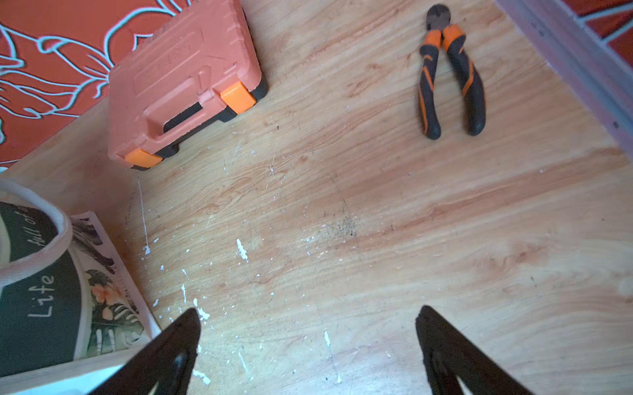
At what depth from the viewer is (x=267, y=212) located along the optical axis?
28.6 cm

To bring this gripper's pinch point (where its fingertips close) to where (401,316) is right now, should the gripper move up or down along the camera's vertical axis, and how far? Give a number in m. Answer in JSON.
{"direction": "down", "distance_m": 0.059}

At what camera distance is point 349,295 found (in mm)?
229

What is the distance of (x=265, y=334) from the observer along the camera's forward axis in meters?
0.250

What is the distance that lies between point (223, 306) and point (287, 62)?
33.1 centimetres

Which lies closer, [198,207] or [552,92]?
[552,92]

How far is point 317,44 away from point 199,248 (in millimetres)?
321

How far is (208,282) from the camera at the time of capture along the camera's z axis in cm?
29.2

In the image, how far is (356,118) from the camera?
273 mm

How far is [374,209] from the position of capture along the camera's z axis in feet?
0.790

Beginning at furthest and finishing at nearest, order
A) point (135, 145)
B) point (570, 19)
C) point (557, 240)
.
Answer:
point (135, 145)
point (570, 19)
point (557, 240)

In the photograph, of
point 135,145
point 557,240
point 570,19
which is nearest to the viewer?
point 557,240

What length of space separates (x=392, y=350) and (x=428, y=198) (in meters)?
0.140

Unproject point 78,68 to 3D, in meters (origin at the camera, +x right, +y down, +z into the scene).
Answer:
(-0.485, -0.242, 0.463)

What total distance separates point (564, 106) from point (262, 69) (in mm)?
357

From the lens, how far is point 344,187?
25.8 centimetres

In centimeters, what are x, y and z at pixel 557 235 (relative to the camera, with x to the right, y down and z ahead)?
(20.9, 3.4, 18.7)

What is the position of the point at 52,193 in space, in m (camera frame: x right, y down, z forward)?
(-0.559, 0.003, 0.481)

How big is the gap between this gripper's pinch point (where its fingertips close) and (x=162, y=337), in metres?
0.055

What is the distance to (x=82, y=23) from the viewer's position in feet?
1.319

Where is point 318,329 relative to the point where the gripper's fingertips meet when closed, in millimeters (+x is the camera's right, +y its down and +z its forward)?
(9, 83, 137)

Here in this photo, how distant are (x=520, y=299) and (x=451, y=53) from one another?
0.231 m

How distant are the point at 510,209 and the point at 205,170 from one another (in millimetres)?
373

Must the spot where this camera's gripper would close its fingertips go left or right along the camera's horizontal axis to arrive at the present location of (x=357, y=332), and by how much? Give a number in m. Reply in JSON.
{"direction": "right", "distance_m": 0.047}

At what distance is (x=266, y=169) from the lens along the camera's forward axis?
0.301 metres
